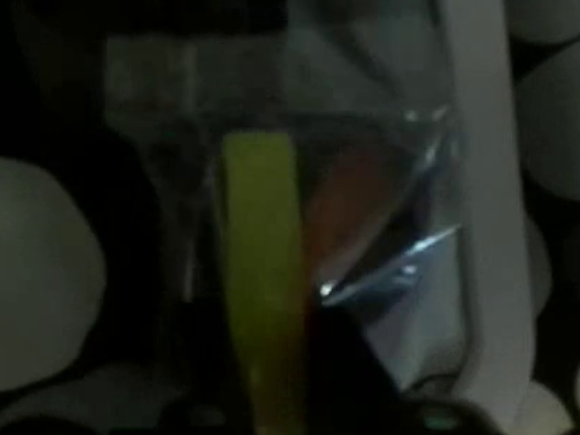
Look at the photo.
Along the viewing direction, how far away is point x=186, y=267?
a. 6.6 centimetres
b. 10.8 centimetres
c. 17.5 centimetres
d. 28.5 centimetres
c. 17.5 centimetres
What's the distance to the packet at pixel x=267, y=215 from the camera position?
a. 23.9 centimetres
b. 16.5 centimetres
b. 16.5 centimetres
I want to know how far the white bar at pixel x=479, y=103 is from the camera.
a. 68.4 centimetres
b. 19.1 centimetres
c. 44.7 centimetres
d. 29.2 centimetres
b. 19.1 centimetres
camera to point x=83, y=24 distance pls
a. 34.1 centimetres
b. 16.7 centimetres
b. 16.7 centimetres
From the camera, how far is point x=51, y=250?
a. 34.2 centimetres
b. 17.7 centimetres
b. 17.7 centimetres
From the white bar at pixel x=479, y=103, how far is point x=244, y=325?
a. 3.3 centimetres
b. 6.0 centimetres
b. 6.0 centimetres
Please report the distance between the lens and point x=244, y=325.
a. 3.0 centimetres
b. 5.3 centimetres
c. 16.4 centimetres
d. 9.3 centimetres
c. 16.4 centimetres
